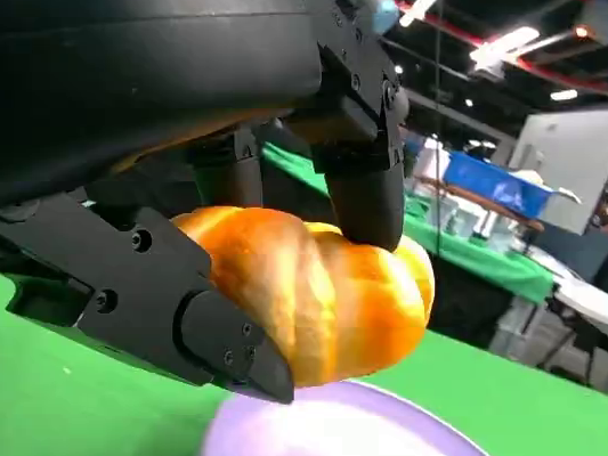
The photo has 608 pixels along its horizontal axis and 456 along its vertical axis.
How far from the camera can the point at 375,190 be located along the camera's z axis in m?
0.14

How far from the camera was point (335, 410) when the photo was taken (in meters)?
0.29

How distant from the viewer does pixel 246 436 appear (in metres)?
0.24

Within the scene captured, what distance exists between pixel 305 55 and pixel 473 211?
940 mm

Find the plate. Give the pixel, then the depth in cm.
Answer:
(347, 446), 26.9 cm

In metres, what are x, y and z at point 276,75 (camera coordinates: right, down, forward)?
(-0.005, -0.027, 0.080)

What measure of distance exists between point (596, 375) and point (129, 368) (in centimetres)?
327.5

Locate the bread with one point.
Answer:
(314, 292)

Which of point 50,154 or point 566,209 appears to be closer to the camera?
point 50,154

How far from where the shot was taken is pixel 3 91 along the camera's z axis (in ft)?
0.17

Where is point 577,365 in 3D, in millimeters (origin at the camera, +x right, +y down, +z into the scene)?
(1810, 915, 2861)

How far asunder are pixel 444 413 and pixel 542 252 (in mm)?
1277

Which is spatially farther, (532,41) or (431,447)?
(532,41)

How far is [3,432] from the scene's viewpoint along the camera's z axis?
0.20 m

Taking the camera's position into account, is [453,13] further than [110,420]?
Yes

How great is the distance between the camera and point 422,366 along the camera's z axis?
44.1 cm

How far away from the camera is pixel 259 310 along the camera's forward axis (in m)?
0.12

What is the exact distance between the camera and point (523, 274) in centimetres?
89.4
